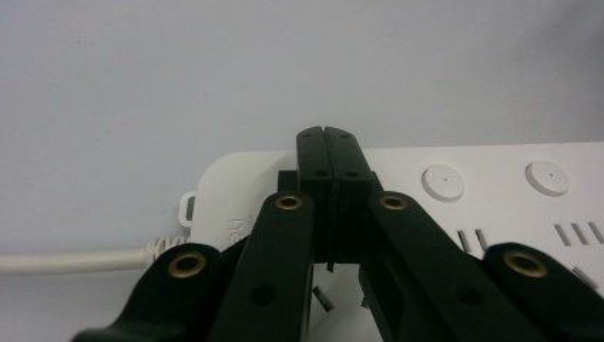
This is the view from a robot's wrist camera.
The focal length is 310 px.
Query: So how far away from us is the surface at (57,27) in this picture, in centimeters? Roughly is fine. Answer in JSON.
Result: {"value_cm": 20}
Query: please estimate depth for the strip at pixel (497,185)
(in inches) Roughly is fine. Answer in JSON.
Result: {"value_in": 5}
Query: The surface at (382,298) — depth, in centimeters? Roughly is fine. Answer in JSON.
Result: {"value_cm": 7}
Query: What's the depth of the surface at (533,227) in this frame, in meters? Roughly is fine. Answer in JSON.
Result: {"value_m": 0.11}
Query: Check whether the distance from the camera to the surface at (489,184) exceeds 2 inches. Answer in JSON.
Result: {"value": true}
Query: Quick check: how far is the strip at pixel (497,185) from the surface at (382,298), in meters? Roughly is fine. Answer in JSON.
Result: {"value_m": 0.07}
